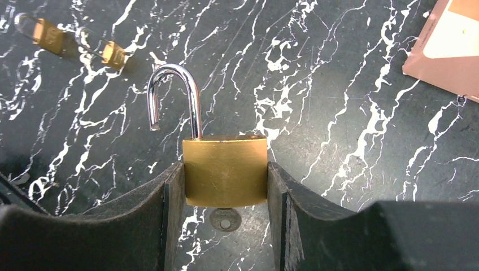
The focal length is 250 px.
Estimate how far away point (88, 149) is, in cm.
32.5
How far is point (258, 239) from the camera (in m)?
0.272
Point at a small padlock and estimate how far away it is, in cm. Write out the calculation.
Pixel: (113, 53)
Opposite edges: (94, 55), (106, 39)
Span in the image = sqrt((106 - 94)^2 + (55 - 39)^2) = 20 px
True span ≈ 2.7 cm
Distance from the camera = focal length * true span / span in the image = 250 * 2.7 / 20 = 33.8 cm
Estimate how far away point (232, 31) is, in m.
0.308
